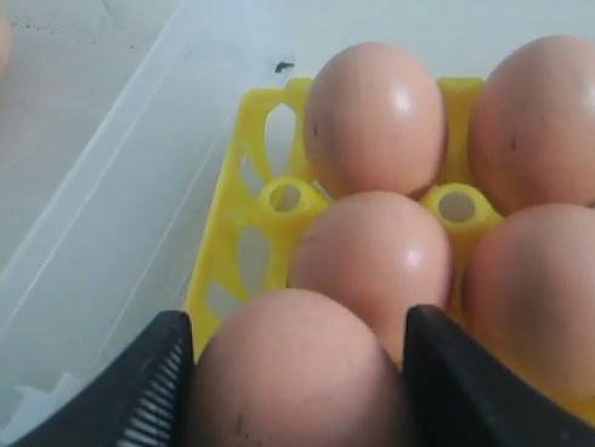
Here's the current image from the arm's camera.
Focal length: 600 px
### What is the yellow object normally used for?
It is used to hold eggs and keep them from rolling or breaking.

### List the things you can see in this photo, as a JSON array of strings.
["brown eggs", "yellow egg tray", "black gripper fingers", "clear plastic container", "pale surface"]

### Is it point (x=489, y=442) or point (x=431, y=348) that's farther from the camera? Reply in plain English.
Checking point (x=489, y=442) against point (x=431, y=348), the farther from the camera turns out to be point (x=431, y=348).

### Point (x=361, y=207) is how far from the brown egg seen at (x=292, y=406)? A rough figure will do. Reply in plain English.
Taking depth into account, the brown egg seen at (x=292, y=406) and point (x=361, y=207) are 6 centimetres apart.

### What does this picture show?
A black gripper holds a brown egg near a yellow tray that has more brown eggs in it, beside the side of a clear plastic container.

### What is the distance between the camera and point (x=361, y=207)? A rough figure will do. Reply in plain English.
The z-distance from the camera to point (x=361, y=207) is 14 centimetres.

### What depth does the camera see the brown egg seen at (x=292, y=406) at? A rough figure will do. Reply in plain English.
From where the picture was taken, the brown egg seen at (x=292, y=406) is about 9 centimetres away.

